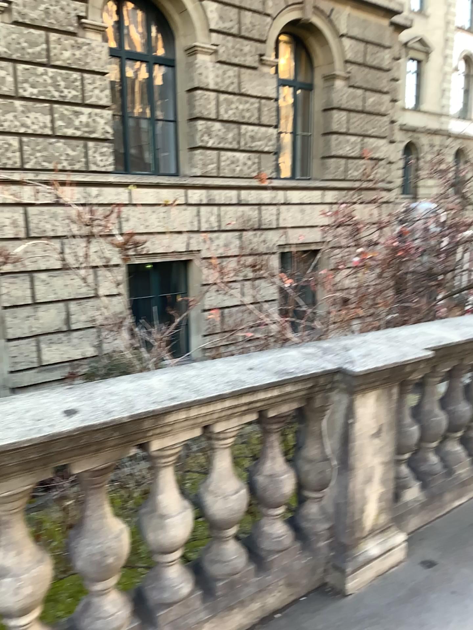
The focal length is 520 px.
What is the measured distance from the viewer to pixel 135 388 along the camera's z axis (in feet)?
5.42

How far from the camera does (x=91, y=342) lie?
2.70 meters

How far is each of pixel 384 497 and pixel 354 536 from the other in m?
0.25

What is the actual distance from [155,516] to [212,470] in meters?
0.27

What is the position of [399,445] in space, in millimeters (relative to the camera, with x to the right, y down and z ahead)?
(871, 732, 2773)

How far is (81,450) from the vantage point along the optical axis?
1531 mm

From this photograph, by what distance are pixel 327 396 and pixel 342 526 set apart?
0.60m

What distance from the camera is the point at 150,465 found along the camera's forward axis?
1841mm

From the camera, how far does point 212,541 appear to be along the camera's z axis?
2.05 m

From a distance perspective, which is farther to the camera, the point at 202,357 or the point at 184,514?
the point at 202,357

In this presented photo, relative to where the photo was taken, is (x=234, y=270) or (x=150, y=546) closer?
(x=150, y=546)

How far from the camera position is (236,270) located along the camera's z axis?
327 cm

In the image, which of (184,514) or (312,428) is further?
(312,428)

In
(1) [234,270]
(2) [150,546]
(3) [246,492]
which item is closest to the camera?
(2) [150,546]

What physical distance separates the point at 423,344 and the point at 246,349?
0.81 m

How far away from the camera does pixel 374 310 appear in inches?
112

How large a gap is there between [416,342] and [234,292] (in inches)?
49.4

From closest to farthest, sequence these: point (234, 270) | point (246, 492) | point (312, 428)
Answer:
1. point (246, 492)
2. point (312, 428)
3. point (234, 270)

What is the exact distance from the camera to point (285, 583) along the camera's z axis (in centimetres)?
217

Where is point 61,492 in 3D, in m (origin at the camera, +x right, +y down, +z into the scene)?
(-0.73, 0.78, 2.19)

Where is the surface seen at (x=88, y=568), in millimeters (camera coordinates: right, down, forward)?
(-471, 836, 1671)

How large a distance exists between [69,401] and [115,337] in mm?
997

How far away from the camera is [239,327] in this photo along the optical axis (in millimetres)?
2904
